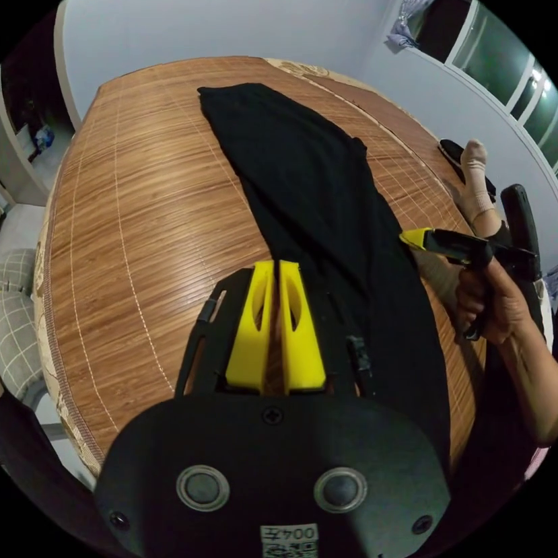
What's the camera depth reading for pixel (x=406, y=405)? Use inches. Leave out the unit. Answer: 7.4
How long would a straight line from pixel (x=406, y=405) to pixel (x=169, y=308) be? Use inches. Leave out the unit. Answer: 12.4
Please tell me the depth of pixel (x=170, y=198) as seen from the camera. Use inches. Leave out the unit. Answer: 8.5
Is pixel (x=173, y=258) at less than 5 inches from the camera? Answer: no
